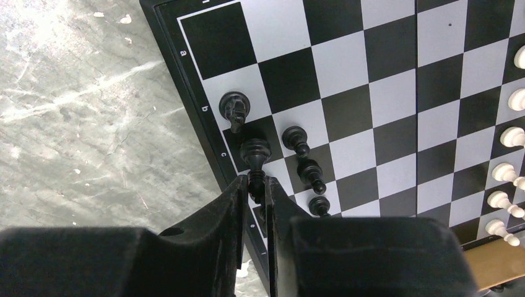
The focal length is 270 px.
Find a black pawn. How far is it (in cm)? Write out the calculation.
Location: (294, 136)
Opposite edges: (289, 149), (306, 133)
Span in pixels = √((306 − 289)² + (149 − 133)²) = 23 px
True span ≈ 1.4 cm
Distance from the camera = focal length × true span ÷ span in pixels = 270 × 1.4 ÷ 23 = 16.4 cm
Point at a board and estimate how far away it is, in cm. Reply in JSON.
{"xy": [390, 74], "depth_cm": 16.6}
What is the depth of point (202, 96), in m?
0.151
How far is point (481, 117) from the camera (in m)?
0.193
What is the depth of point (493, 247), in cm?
26.2
